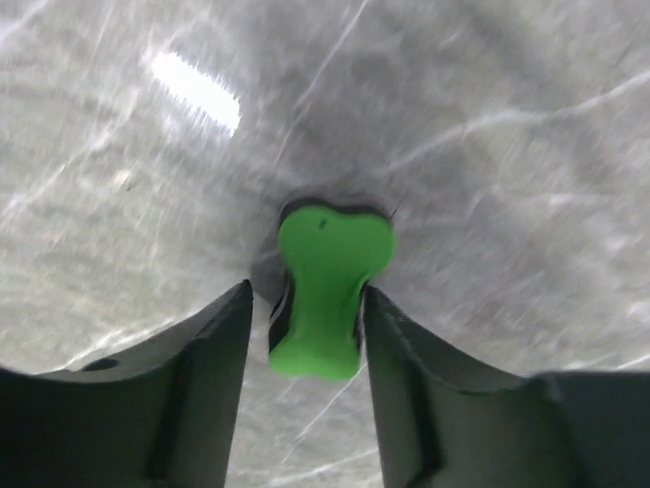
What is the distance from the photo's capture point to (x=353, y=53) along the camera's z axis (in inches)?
4.50

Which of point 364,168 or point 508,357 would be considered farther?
point 508,357

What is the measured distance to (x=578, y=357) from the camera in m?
0.176

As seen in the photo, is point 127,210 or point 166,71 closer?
point 166,71

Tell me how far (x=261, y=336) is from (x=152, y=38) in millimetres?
117

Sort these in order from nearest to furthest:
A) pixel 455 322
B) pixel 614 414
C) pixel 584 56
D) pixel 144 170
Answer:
pixel 614 414 < pixel 584 56 < pixel 144 170 < pixel 455 322

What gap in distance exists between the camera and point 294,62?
0.116 m

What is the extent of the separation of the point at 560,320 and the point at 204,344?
5.76 inches

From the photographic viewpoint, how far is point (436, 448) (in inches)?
2.52

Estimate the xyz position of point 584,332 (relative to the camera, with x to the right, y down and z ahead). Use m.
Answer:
(0.112, 0.037, 0.168)

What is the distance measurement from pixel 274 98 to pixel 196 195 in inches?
1.73

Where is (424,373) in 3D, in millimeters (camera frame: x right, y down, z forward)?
(18, 23, 71)

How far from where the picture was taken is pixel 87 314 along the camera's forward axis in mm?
169

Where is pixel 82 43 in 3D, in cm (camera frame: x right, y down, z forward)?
(-7.0, -5.9, 11.4)

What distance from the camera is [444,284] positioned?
0.156 m

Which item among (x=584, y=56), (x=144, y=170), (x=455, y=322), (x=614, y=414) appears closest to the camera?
(x=614, y=414)

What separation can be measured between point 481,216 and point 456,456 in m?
0.101

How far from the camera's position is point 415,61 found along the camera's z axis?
115mm

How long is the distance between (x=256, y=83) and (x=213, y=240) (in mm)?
59

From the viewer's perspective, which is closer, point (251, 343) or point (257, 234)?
point (257, 234)

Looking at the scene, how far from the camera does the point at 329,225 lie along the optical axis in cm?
12.3

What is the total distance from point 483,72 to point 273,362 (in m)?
0.120

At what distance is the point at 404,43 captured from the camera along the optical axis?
0.369ft
